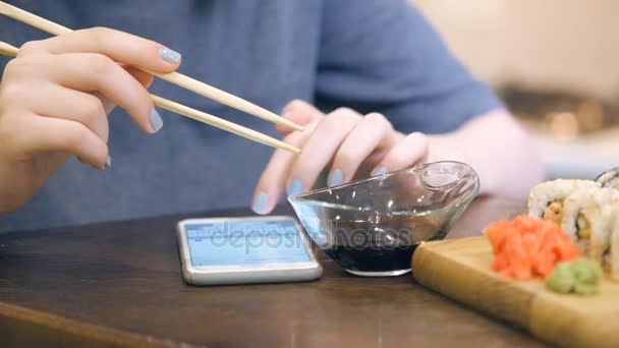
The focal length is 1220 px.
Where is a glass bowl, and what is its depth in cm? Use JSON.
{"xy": [386, 215], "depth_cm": 78.6}
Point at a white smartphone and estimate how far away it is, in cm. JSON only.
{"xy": [245, 250], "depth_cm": 80.9}
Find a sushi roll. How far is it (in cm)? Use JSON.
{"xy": [554, 197], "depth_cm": 80.1}
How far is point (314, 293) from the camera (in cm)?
75.0
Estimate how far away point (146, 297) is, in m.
0.738
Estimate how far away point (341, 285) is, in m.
0.768
